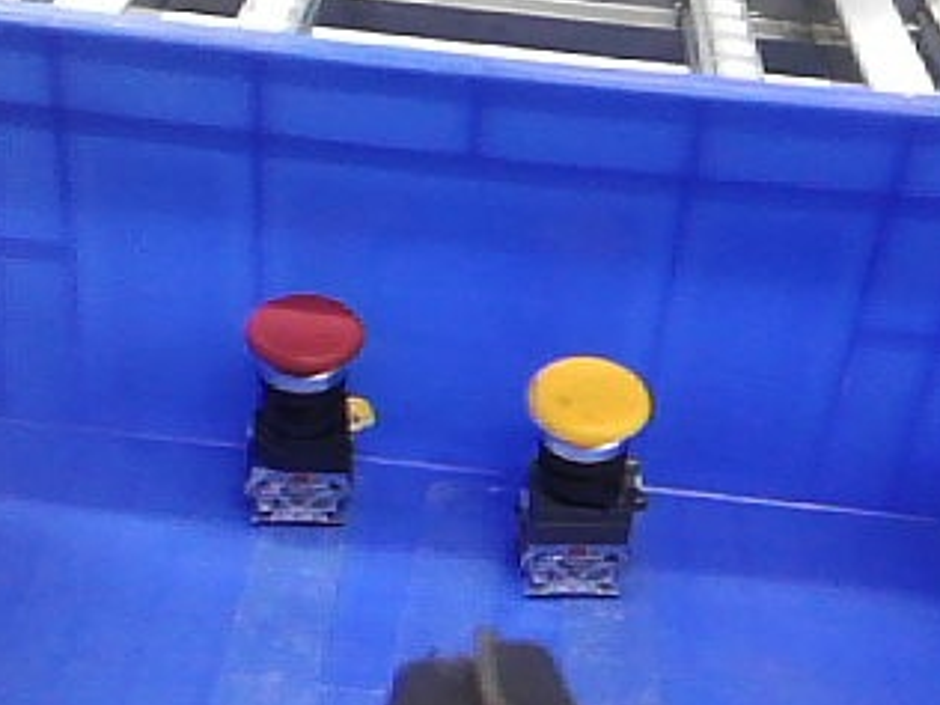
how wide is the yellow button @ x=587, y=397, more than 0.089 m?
no

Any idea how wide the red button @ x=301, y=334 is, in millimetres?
I'd say 36 mm.

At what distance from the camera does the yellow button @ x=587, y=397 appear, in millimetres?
I'd estimate 441 mm.

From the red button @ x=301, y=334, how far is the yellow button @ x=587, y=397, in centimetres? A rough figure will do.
roughly 9 cm

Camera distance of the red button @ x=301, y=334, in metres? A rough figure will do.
Approximately 0.46 m.

